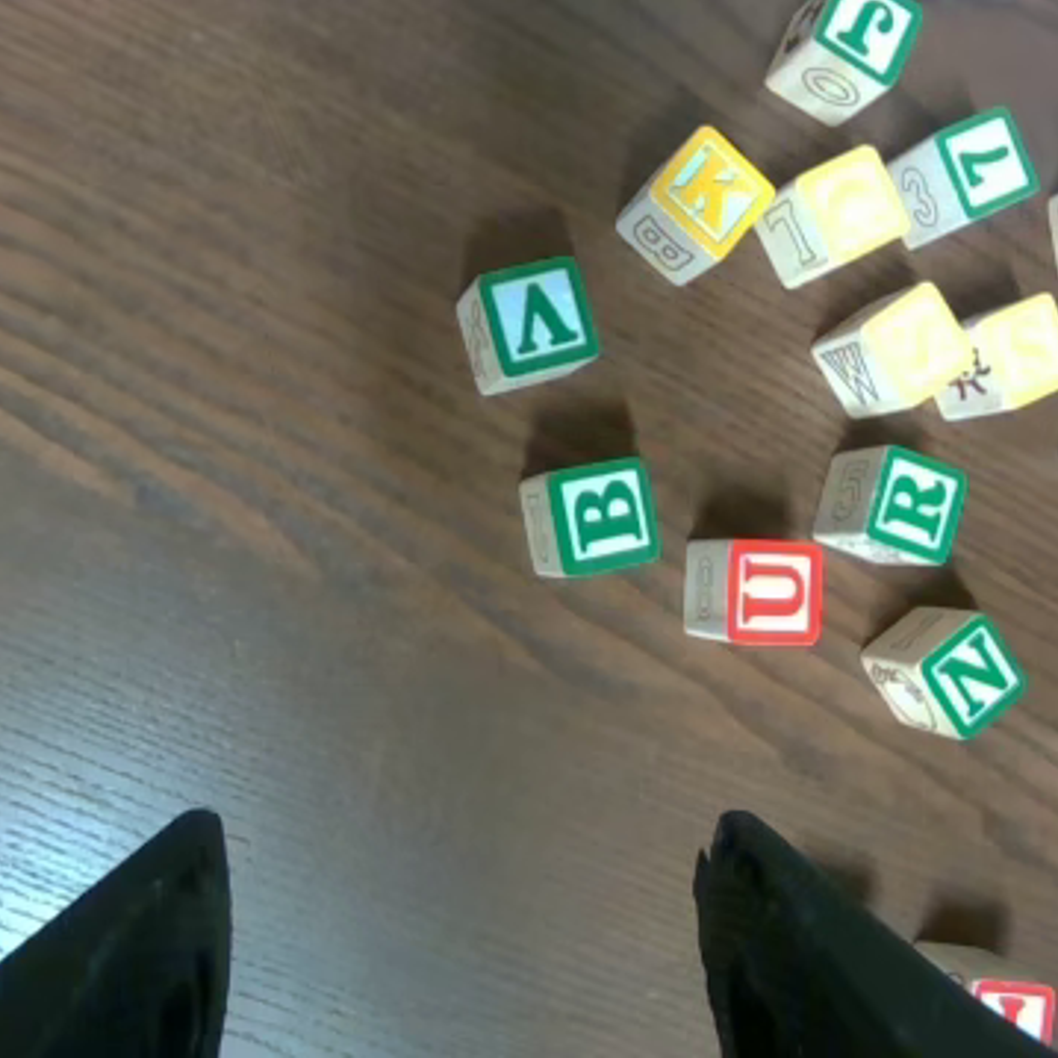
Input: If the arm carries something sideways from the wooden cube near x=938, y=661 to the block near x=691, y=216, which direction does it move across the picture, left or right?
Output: left
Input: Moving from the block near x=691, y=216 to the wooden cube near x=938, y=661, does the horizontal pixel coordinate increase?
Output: yes
